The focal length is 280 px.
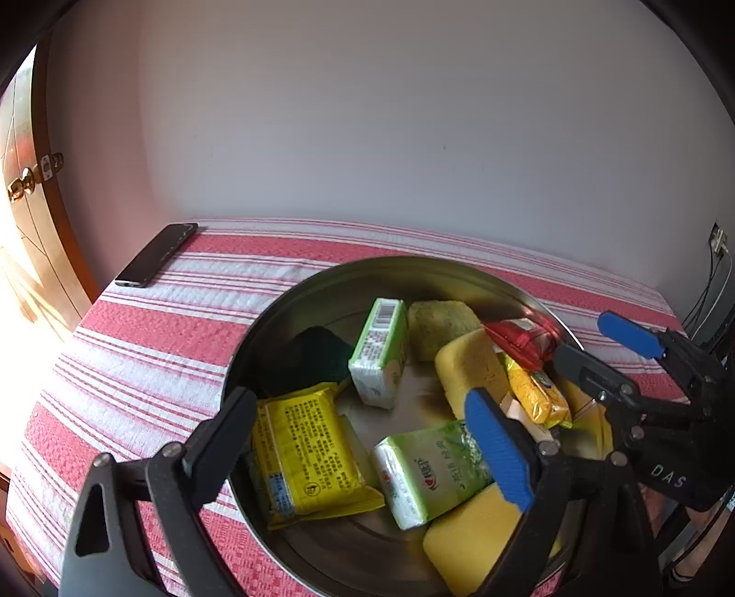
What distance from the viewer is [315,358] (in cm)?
19.1

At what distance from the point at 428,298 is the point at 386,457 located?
0.505 feet

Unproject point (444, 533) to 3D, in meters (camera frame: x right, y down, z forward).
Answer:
(0.045, 0.116, 0.109)

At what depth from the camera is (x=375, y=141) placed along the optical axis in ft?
1.104

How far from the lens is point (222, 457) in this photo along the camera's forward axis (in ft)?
0.248

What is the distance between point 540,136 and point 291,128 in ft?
1.198

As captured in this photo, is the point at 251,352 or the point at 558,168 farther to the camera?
the point at 558,168

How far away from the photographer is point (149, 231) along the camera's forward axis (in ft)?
1.475

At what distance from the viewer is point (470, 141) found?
31.8 cm

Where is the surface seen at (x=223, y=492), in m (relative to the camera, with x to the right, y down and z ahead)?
(-0.090, 0.120, 0.144)

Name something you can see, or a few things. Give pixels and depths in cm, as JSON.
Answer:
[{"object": "red-striped counter", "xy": [152, 331], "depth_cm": 23.6}, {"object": "big yellow pack", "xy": [308, 455], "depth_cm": 12.6}, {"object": "green tissue pack", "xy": [379, 354], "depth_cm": 17.3}, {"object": "phone", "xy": [156, 255], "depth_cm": 31.8}]

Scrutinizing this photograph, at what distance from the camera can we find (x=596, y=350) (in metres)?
0.256

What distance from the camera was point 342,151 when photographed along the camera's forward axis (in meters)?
0.351

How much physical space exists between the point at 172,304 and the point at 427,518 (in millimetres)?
309

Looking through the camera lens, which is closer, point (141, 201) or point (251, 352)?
point (251, 352)

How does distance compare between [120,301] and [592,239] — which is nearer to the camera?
[120,301]

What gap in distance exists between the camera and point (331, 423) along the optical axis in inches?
5.56

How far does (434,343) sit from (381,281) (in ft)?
0.224
